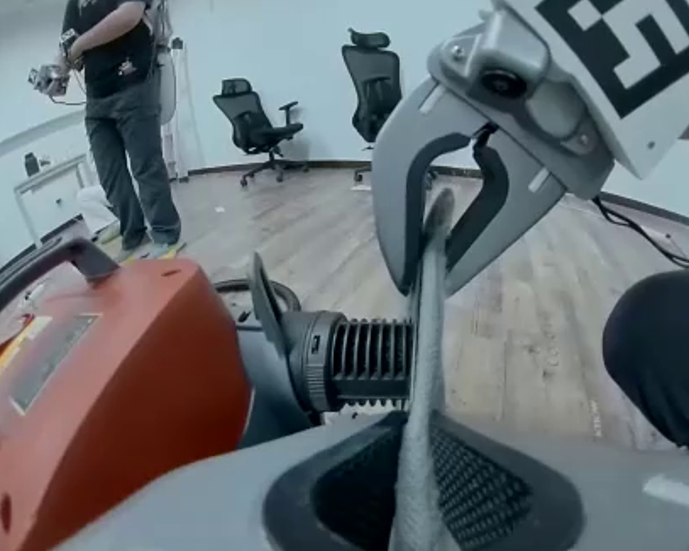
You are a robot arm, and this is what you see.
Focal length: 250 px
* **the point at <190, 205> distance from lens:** 196.5 cm
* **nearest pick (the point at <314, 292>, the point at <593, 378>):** the point at <593, 378>
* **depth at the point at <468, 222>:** 14.0 cm
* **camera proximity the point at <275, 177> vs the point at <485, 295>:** the point at <485, 295>
